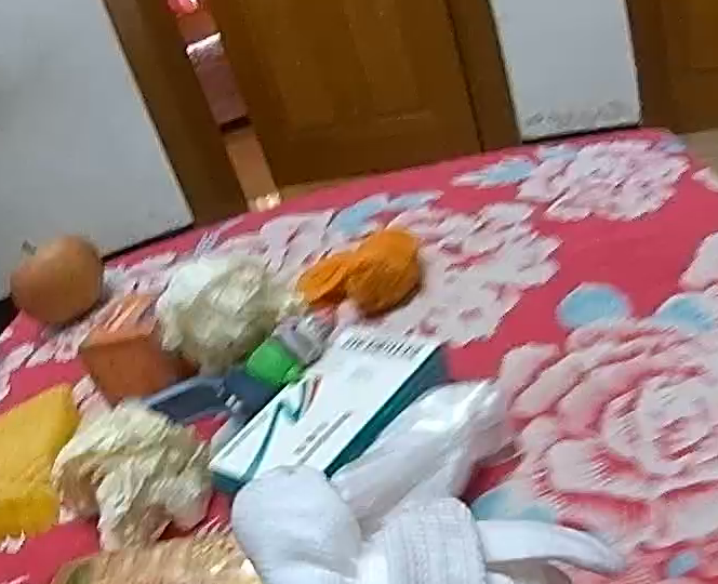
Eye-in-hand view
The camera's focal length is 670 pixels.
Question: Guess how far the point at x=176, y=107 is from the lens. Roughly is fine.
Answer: 183 cm.

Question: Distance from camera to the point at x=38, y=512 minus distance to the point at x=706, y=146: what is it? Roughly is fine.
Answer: -167 cm.

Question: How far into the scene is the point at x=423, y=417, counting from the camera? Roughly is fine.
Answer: 21 cm.

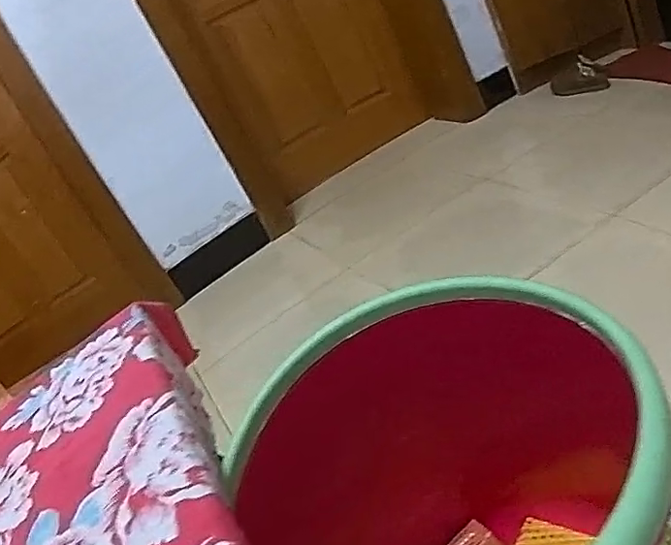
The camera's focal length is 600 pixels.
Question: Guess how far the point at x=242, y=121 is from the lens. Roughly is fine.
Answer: 210 cm.

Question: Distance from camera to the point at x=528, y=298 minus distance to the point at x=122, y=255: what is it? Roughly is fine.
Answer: -155 cm.

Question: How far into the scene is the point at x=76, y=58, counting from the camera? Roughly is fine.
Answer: 160 cm.

